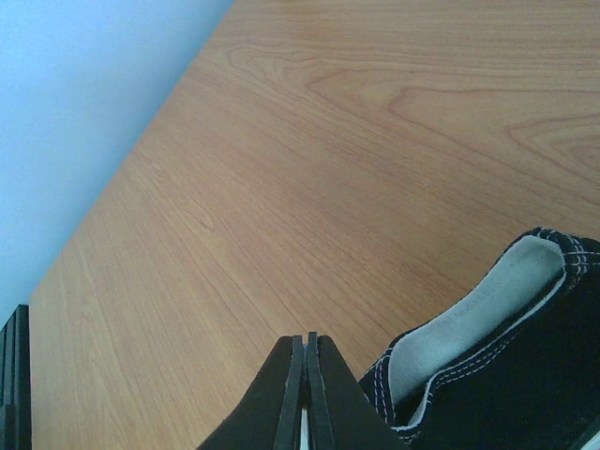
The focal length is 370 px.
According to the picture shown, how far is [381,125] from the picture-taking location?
0.893ft

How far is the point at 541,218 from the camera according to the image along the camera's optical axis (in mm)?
182

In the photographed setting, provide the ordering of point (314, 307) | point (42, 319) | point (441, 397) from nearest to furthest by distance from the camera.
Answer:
point (441, 397) → point (314, 307) → point (42, 319)

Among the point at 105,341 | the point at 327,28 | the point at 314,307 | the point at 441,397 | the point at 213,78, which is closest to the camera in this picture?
the point at 441,397

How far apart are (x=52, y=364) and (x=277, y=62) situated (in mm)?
456

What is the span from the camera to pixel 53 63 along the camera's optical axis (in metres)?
0.527

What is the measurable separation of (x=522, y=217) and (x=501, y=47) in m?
0.122

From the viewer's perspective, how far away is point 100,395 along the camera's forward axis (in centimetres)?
36.0

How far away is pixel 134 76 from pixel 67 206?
247mm

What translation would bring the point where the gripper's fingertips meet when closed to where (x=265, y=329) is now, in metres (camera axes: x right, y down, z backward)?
(-0.026, 0.042, -0.169)

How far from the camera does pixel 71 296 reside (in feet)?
1.647

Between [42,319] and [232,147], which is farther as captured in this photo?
[42,319]

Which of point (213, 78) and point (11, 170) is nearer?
point (213, 78)

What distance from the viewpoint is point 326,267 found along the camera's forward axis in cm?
25.3

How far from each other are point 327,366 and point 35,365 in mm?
571

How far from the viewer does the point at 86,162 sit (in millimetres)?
605

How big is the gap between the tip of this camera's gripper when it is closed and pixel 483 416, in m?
0.088

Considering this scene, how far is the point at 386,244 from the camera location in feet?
0.756

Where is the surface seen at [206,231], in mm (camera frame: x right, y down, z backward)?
(-92, 7, -359)

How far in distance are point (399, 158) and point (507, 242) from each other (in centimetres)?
9.1

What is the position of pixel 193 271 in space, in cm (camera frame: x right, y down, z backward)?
(-10.1, 4.4, -34.6)

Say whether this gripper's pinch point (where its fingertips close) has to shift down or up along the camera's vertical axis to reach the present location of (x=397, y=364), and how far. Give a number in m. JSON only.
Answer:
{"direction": "down", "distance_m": 0.020}

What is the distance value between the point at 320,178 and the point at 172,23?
0.466 metres

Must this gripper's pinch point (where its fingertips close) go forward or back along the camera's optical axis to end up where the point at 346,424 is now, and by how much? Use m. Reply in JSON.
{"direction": "back", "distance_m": 0.040}

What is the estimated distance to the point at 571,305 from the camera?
0.117 meters

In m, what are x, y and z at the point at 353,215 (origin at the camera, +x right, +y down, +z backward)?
(0.037, -0.006, -0.256)

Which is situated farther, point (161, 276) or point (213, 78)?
point (213, 78)
